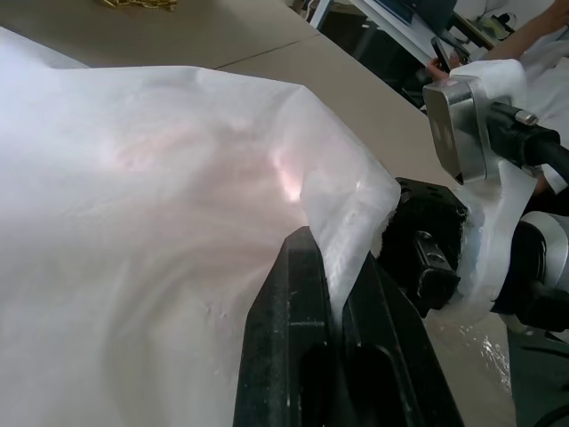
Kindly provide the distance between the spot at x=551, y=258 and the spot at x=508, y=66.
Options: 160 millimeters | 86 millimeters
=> 86 millimeters
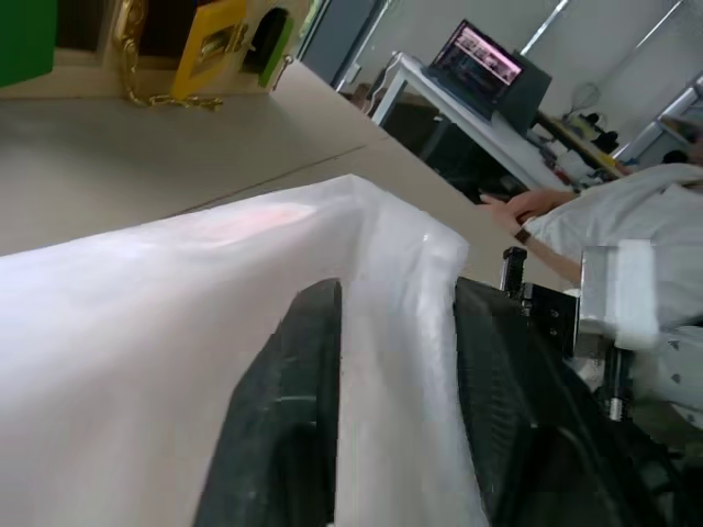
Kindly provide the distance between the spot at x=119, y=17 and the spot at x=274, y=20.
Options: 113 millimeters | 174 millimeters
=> 174 millimeters
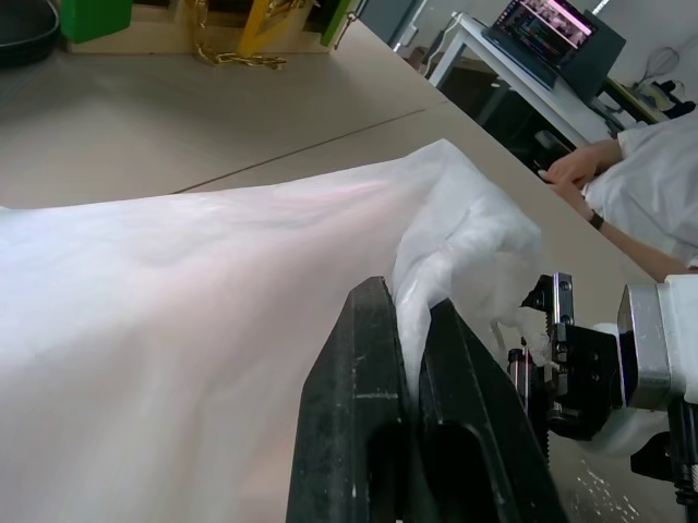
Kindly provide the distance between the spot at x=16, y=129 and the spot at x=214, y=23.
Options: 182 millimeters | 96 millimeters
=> 182 millimeters
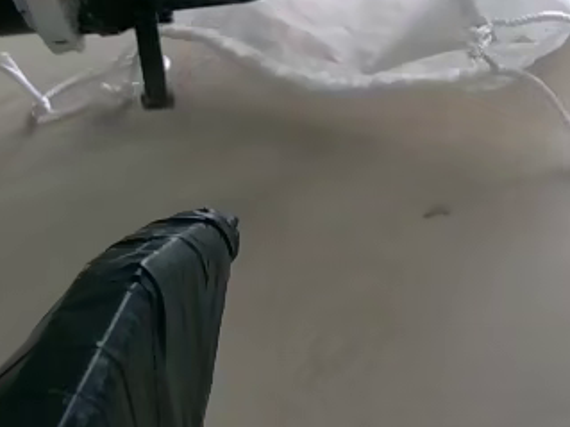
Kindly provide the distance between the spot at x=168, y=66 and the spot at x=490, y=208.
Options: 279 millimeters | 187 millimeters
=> 187 millimeters
